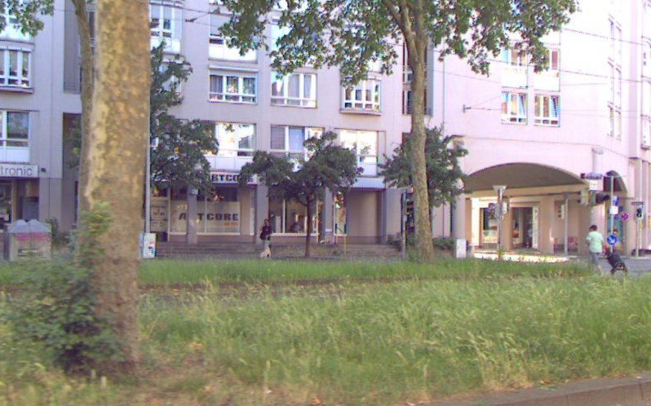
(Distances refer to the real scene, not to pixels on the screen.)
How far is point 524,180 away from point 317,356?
50925 mm

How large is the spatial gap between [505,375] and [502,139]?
4291 cm

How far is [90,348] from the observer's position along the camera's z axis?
5618 mm

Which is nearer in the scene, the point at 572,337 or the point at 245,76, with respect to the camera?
the point at 572,337

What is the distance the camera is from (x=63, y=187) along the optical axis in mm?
38384

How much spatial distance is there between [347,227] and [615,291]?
3450 centimetres

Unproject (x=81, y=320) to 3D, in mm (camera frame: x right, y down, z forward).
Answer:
(-1800, 838, 5744)

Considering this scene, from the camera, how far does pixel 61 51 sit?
126 feet

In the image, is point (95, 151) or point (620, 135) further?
point (620, 135)

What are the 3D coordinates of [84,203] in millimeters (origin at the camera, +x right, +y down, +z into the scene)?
(-1854, 1, 5985)

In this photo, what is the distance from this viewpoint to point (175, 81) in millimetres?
38954

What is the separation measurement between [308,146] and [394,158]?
5.56 m

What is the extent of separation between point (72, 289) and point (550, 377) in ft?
13.6

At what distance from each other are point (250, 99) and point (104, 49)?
116 feet

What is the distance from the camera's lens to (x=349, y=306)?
416 inches

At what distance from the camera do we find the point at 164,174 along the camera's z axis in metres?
34.3

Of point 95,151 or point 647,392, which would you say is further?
point 647,392

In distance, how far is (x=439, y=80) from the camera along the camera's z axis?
46.1 metres

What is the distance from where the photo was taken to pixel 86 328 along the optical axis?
5.76 metres

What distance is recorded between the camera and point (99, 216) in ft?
19.5

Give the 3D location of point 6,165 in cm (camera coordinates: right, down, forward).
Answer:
(-1465, -165, 3528)

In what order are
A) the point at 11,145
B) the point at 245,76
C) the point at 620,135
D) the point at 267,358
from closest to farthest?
1. the point at 267,358
2. the point at 11,145
3. the point at 245,76
4. the point at 620,135

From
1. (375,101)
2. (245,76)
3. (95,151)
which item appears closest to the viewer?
(95,151)
